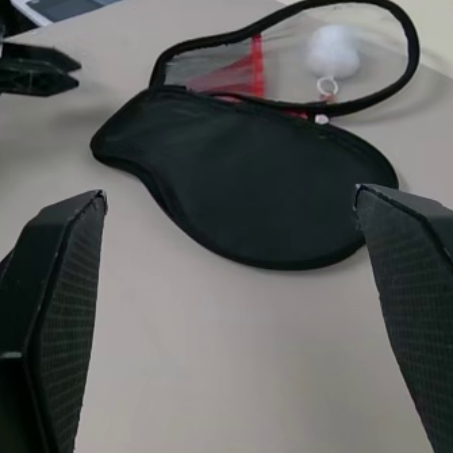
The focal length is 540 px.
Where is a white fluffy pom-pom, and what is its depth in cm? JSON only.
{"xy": [334, 58], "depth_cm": 56.1}
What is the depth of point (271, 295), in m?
0.360
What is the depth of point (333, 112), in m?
0.507
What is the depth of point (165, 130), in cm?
50.7
